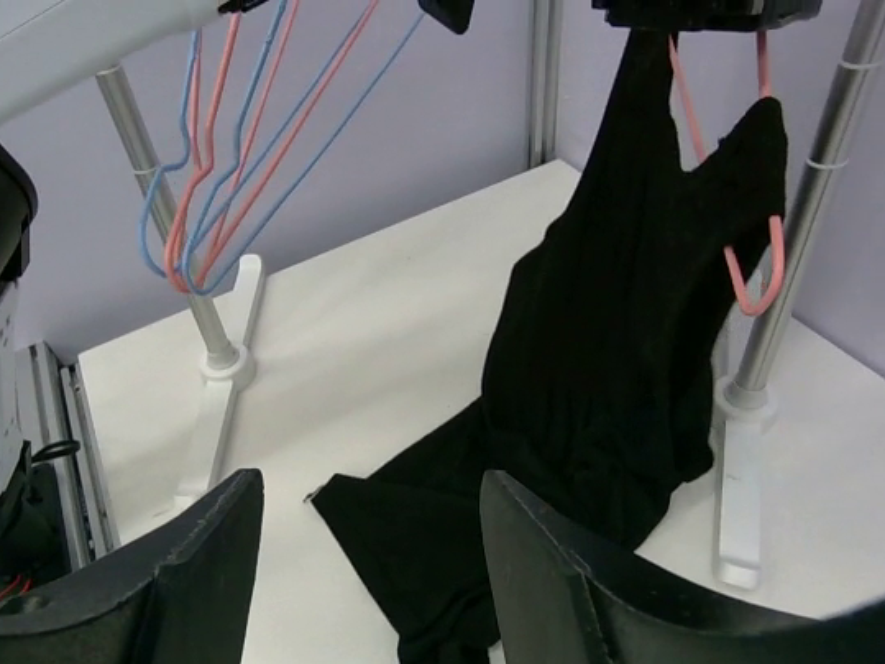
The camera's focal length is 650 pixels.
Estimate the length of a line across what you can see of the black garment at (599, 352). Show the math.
True size: about 43.3 cm
Endpoints: (399, 646), (772, 101)
Size in the image = sqrt((772 - 399)^2 + (646 - 101)^2) = 660 px
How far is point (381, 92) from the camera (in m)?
0.788
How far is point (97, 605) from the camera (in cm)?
7.5
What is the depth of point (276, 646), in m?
0.517
